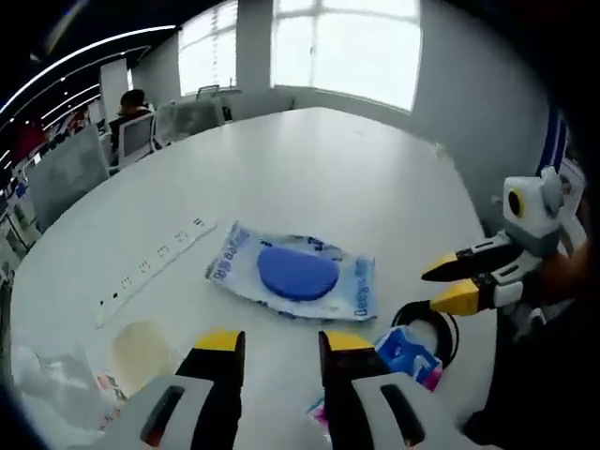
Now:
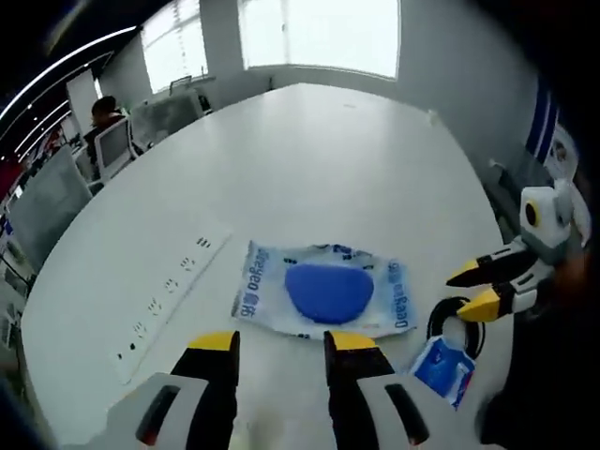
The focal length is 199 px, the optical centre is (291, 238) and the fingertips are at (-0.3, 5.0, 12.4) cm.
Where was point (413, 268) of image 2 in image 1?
[383, 268]
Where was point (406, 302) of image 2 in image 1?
[367, 292]
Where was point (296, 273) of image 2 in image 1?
[269, 254]
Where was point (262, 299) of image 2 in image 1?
[234, 268]
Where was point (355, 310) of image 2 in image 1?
[317, 292]
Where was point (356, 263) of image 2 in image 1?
[326, 255]
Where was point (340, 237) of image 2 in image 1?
[317, 233]
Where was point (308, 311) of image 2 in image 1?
[273, 285]
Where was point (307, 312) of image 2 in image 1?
[272, 286]
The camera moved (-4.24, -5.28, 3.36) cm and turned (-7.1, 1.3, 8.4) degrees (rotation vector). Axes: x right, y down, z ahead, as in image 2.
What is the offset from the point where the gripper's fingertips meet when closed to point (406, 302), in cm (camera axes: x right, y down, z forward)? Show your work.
Match in image 1: (367, 292)
Lens distortion: too large to triangulate
Depth by eye ≈ 20.5 cm
Right of the camera ≈ 14.0 cm
Down from the camera ≈ 7.8 cm
Offset = (right, down, depth) − fingertips = (14.0, 7.8, 20.5) − (-0.3, 5.0, 12.4) = (14.3, 2.8, 8.1) cm
Between the fingers? no
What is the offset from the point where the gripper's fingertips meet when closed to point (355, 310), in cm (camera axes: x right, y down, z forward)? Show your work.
Match in image 1: (317, 292)
Lens distortion: too large to triangulate
Depth by eye ≈ 21.1 cm
Right of the camera ≈ 7.4 cm
Down from the camera ≈ 8.4 cm
Offset = (right, down, depth) − fingertips = (7.4, 8.4, 21.1) − (-0.3, 5.0, 12.4) = (7.7, 3.4, 8.7) cm
Between the fingers? no
